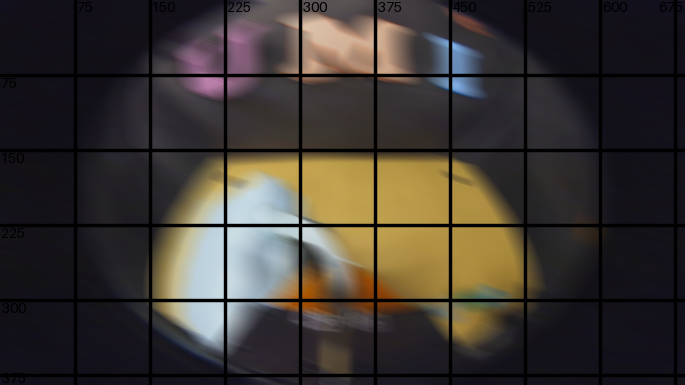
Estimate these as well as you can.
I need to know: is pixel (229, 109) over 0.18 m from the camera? yes
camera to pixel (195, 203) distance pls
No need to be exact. 0.43 m
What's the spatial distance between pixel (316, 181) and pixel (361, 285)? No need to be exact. 0.43 m
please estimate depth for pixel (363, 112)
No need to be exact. 0.46 m
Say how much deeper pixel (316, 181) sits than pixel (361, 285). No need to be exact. 0.41 m
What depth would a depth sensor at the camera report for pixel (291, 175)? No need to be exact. 0.52 m
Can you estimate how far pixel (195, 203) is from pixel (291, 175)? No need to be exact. 0.37 m
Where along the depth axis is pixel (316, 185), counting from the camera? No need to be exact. 0.50 m
